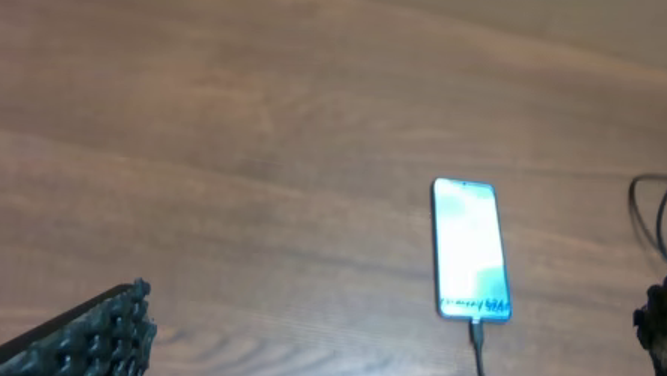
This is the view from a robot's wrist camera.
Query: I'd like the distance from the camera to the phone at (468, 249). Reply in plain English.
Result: In camera coordinates, the phone at (468, 249) has a depth of 0.518 m.
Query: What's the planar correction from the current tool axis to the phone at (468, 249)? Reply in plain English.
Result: In the gripper's frame, pointing the fingers straight at the phone at (468, 249) calls for a shift of 0.092 m to the right and 0.260 m down.
